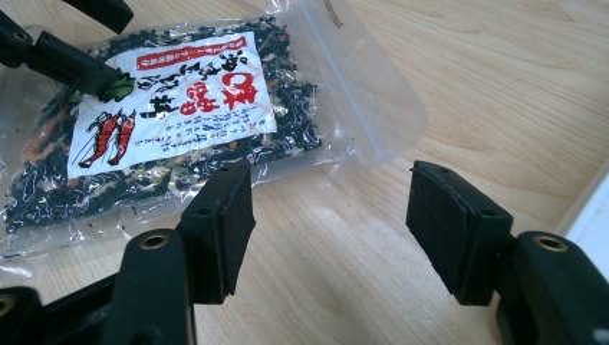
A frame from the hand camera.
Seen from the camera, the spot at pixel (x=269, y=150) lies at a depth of 17 cm.
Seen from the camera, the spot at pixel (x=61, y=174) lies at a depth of 18 cm.
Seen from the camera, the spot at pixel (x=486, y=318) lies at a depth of 14 cm.
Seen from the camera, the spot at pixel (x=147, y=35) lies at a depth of 23 cm.
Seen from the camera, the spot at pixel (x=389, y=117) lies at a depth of 20 cm.
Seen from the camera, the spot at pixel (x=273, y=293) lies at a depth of 15 cm.
